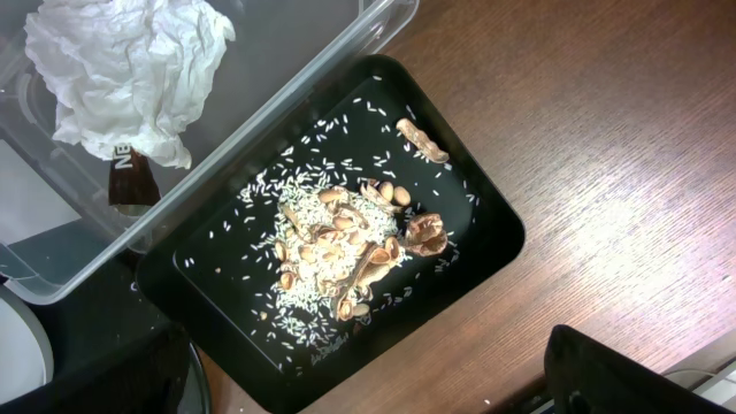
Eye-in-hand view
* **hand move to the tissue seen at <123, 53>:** left 157 millimetres, up 62 millimetres, forward 185 millimetres
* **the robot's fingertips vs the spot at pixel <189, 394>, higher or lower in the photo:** higher
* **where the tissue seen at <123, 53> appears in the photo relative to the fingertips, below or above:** above
